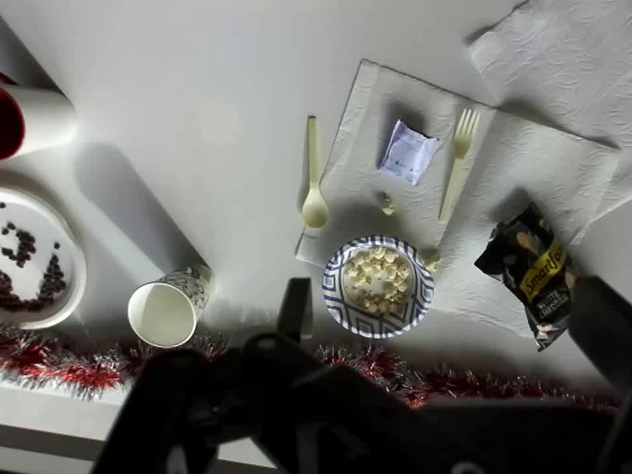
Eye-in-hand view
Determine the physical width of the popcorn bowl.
145 millimetres
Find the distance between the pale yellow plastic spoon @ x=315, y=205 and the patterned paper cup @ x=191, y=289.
195 millimetres
